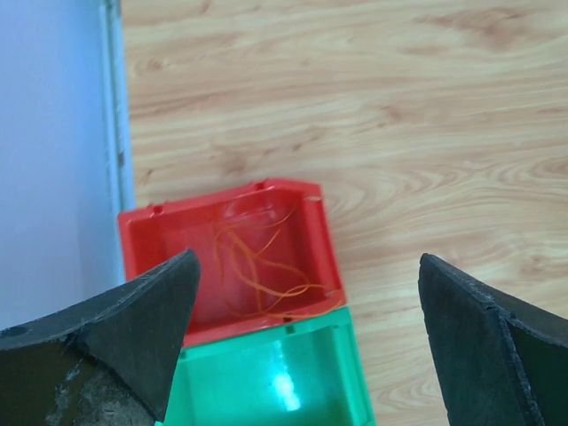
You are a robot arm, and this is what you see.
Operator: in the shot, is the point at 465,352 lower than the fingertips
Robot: yes
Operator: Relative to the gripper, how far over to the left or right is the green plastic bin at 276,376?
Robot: left 3.2 centimeters
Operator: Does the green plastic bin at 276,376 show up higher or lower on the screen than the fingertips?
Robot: lower
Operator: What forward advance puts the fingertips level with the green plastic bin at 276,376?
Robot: 3.5 centimeters
